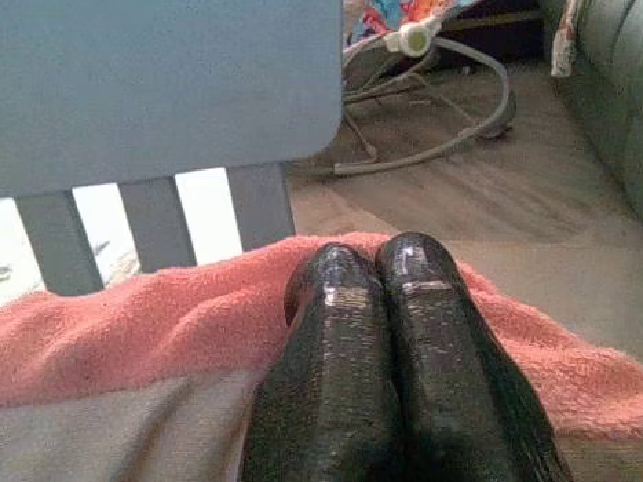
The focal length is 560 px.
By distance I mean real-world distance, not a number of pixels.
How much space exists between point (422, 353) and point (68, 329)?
87 millimetres

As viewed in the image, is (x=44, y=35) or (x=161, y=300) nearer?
(x=161, y=300)

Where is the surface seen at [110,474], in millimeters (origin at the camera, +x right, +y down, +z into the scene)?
(-36, 40, 98)

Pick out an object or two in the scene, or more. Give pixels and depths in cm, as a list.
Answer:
- pillow [98, 353]: 11.2 cm

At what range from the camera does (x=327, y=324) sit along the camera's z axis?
0.068 meters

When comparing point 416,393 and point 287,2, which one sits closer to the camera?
point 416,393

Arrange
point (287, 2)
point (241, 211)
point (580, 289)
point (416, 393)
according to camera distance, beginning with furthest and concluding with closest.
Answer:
point (580, 289), point (241, 211), point (287, 2), point (416, 393)

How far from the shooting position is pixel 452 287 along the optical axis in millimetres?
78

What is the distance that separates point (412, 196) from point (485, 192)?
0.156 meters

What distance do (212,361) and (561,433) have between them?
6.2cm

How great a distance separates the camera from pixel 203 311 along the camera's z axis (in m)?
0.110

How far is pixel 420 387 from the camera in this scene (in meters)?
0.062

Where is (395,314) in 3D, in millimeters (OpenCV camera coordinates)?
(10, 10, 75)

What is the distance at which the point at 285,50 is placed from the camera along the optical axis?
420mm

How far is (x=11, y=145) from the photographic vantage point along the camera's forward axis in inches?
18.24

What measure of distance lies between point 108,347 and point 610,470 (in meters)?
0.092

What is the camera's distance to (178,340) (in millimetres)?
108

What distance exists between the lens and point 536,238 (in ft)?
3.422
